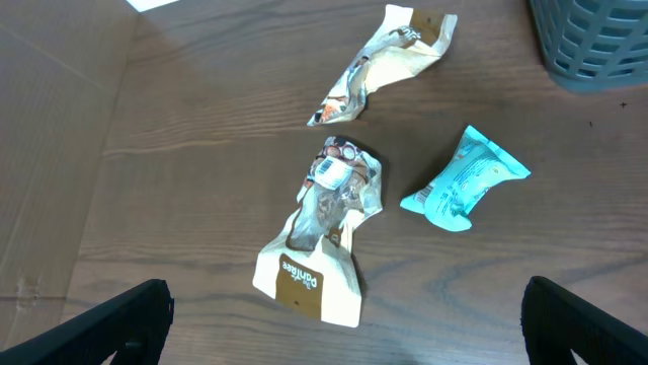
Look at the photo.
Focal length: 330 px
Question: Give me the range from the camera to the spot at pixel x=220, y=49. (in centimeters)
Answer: It's roughly 60 cm from the lens.

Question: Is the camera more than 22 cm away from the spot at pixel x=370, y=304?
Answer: Yes.

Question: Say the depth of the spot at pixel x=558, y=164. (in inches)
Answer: That's 14 in.

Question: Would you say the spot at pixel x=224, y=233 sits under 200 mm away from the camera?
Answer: No.

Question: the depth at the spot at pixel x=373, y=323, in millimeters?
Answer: I'd estimate 376 mm.

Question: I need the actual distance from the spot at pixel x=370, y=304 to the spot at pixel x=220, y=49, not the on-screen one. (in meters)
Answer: Close to 0.51 m.

